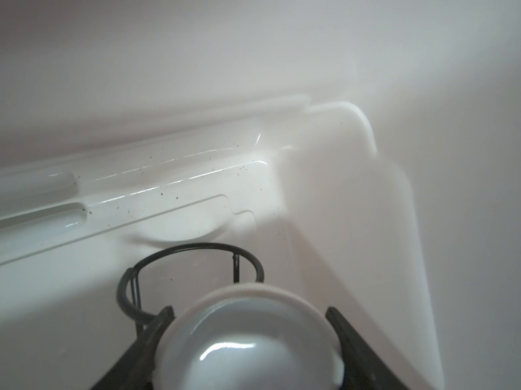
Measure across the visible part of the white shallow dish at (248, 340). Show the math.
Physical span ≈ 6.0 cm
Edge pixels: (162, 336), (337, 336)
Span in the image = 337 − 162 = 175 px
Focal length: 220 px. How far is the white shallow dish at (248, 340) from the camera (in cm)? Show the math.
Depth = focal length × physical span ÷ span in the image = 220 × 6.0 ÷ 175 = 7.5 cm
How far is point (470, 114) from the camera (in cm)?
8.0
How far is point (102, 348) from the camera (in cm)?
16.3
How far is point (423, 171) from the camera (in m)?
0.101
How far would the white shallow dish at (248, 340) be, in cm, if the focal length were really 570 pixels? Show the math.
Depth = focal length × physical span ÷ span in the image = 570 × 6.0 ÷ 175 = 19.5 cm
